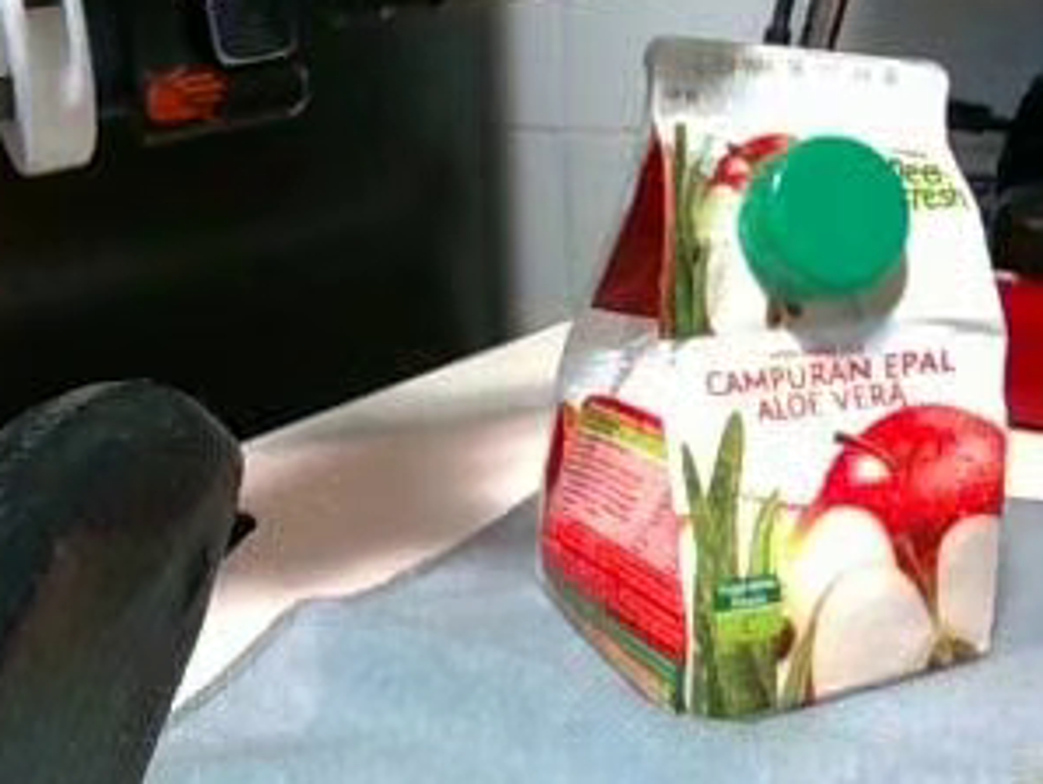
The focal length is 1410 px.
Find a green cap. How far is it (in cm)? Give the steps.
Position in the image: (824, 208)
Opposite edges: (740, 220), (908, 220)
Size in the image = 908 − 740 = 168 px
Physical size ≈ 3.1 cm
Depth = focal length × physical size ÷ size in the image = 1410 × 3.1 ÷ 168 = 26.0 cm
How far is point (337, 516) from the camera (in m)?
0.352
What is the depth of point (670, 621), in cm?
25.2
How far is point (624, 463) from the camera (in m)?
0.264
